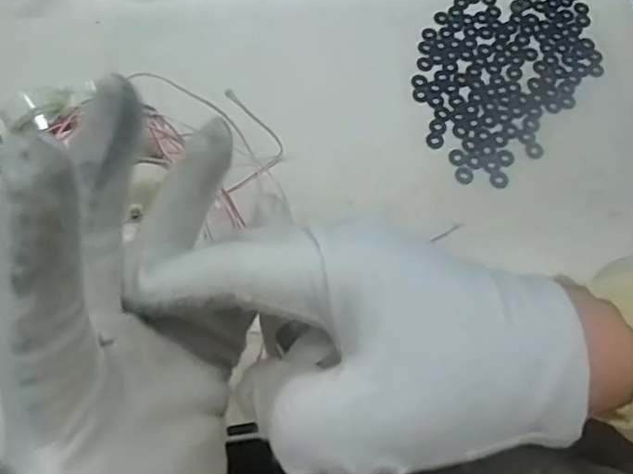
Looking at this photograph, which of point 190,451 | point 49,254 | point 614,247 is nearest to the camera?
point 49,254

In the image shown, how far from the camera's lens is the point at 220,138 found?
8.03 inches

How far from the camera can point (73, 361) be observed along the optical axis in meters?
0.16

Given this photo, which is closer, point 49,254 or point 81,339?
point 49,254

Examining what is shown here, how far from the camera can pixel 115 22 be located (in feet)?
1.28

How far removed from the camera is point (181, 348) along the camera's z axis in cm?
21.0

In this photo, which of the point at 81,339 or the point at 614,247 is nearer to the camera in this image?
the point at 81,339

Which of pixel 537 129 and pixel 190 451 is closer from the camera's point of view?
pixel 190 451

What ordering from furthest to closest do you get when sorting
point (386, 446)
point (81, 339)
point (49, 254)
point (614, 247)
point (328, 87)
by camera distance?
1. point (328, 87)
2. point (614, 247)
3. point (386, 446)
4. point (81, 339)
5. point (49, 254)

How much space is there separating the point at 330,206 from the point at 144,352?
0.590 ft

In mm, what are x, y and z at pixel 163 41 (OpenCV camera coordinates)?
(-101, -131, 391)

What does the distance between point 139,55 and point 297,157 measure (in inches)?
5.00

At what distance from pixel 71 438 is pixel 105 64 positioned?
27.7 cm

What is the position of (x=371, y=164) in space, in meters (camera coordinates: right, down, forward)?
(0.033, -0.045, 0.364)

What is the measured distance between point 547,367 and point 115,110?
5.89 inches

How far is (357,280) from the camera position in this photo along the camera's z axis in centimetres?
18.8

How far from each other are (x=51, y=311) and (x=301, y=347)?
3.42 inches

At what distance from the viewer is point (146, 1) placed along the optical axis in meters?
0.40

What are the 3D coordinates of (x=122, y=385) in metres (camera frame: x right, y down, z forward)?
(-0.053, 0.039, 0.181)

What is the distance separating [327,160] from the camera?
0.37 metres

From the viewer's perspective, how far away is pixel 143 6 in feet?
1.30

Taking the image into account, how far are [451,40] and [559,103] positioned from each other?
8.1cm

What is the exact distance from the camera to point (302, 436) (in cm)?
17.9
